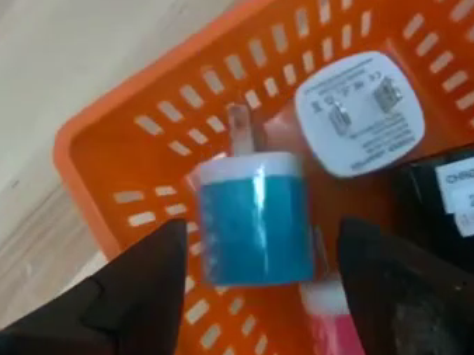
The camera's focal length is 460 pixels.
Which direction and how far sideways to align the fingertips with the blue charger at 255,223? left 0.002 meters
what is distance of the blue charger at 255,223 to the camera 0.127 meters
